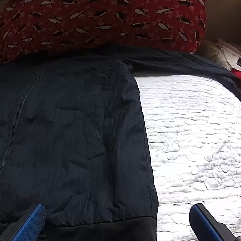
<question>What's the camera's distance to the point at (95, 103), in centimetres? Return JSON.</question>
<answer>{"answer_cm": 31.7}</answer>
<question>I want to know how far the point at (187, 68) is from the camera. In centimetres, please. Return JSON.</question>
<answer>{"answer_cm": 55.3}</answer>
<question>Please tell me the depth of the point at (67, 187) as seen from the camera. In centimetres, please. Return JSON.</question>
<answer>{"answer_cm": 21.4}</answer>
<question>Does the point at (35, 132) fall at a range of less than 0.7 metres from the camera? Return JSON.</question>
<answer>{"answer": true}</answer>
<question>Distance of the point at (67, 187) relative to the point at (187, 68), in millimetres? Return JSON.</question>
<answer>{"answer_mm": 533}</answer>
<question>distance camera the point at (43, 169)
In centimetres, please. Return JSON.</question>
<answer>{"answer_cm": 23.1}</answer>
